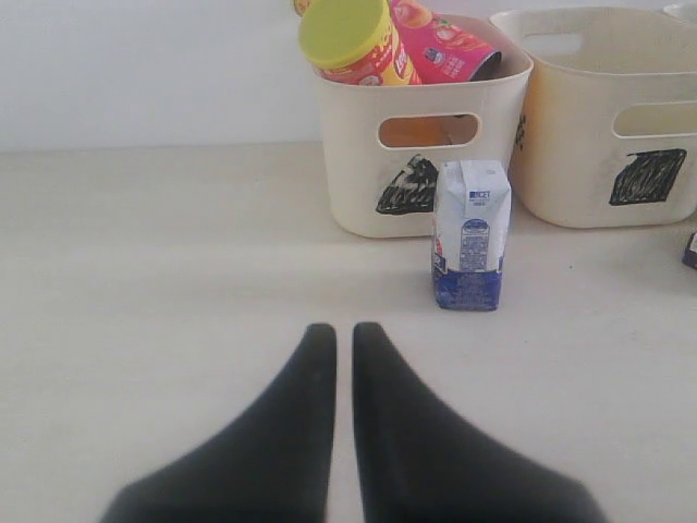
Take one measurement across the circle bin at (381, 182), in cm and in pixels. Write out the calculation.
Physical size ~ 15.8 cm
Edge pixels: (322, 138), (518, 117)
Size in the image = sqrt((518 - 322)**2 + (138 - 117)**2) = 197 px
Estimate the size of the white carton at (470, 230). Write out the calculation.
Physical size ~ 10.8 cm
Edge pixels: (465, 308), (475, 160)
Size in the image = sqrt((475 - 465)**2 + (308 - 160)**2) = 148 px
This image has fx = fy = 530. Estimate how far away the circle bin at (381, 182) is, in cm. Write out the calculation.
Distance = focal length * physical size / size in the image = 530 * 15.8 / 197 = 42.5 cm
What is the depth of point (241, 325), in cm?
39.9
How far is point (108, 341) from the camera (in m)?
0.392
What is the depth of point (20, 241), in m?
0.513
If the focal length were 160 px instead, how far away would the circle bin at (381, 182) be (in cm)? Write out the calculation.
Distance = focal length * physical size / size in the image = 160 * 15.8 / 197 = 12.8 cm
